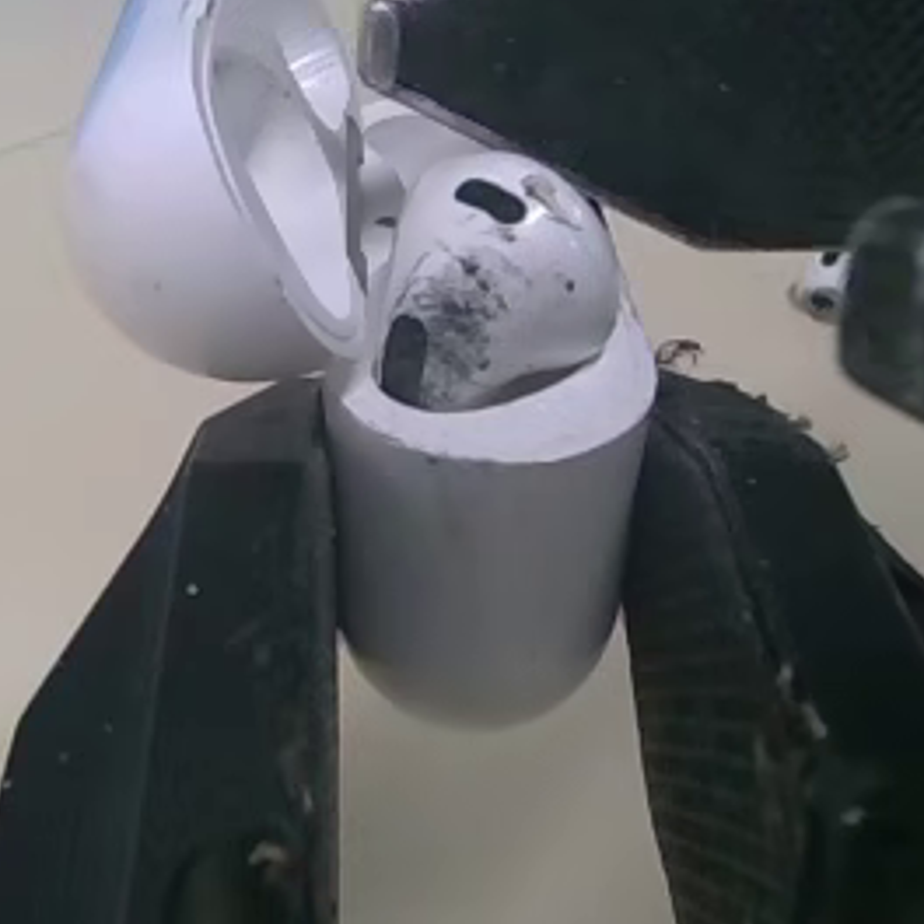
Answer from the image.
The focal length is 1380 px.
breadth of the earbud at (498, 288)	1.3cm
